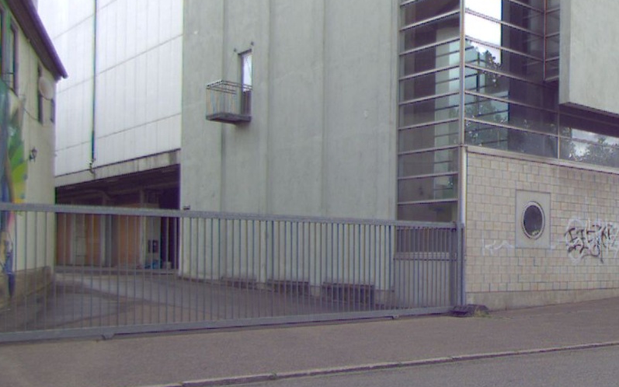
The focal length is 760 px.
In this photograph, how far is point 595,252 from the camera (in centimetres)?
2007

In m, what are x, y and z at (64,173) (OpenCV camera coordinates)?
(-12.87, -0.92, 45.01)

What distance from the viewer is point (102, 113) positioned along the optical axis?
4035 centimetres

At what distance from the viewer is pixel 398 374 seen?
895 cm

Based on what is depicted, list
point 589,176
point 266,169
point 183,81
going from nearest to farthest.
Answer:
point 589,176 < point 266,169 < point 183,81

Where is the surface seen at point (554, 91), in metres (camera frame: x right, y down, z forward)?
(5.91, -2.42, 17.98)

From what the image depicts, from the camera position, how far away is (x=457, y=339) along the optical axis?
11742 millimetres

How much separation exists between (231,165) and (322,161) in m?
5.28

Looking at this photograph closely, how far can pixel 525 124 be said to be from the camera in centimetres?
1867

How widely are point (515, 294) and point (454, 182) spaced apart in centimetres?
327

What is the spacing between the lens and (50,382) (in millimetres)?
9117

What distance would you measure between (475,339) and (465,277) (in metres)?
5.57

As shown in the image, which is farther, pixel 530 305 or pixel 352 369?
pixel 530 305

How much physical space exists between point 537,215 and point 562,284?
2.01 meters

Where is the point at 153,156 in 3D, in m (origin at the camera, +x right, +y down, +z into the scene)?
(-6.48, -1.46, 35.07)

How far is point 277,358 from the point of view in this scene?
10.3m

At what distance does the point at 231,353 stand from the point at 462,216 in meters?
8.23

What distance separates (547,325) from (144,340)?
685 centimetres

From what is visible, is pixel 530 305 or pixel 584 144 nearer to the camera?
pixel 530 305

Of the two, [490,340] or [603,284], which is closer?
[490,340]

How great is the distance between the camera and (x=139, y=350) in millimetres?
11002

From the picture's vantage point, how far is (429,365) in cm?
942

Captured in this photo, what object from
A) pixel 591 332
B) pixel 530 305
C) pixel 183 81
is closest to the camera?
pixel 591 332
